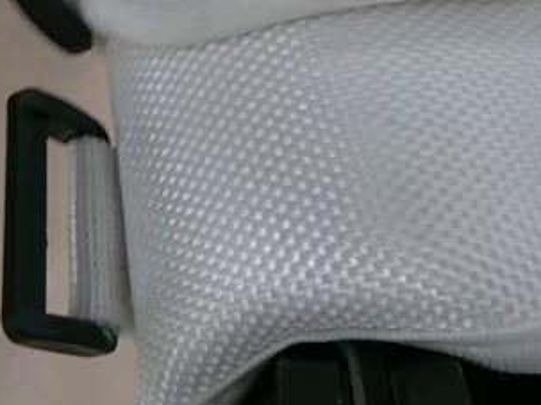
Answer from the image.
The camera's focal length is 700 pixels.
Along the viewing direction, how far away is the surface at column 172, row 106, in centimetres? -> 9.1
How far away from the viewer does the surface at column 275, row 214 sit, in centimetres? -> 7.7
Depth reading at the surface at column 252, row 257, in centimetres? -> 7.6
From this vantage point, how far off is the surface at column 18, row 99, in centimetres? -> 10.5
